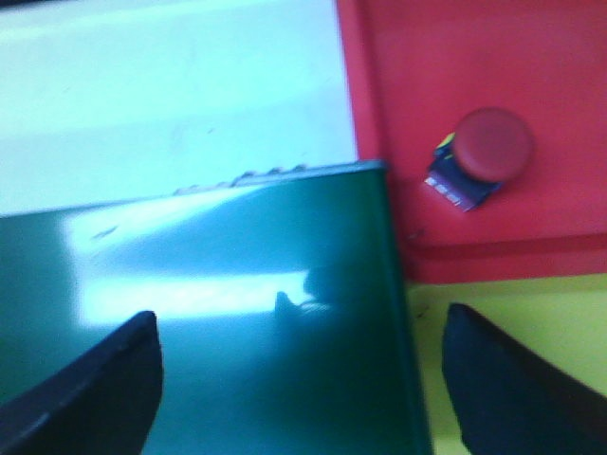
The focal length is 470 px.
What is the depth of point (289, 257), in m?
0.235
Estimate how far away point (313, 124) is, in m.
0.318
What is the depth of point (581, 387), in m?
0.078
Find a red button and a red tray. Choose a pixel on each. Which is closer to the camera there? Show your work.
Red button: at (491, 141), depth ≈ 22.9 cm
Red tray: at (429, 62), depth ≈ 32.3 cm
Comparison: 22.9 < 32.3
Closer to the camera: red button
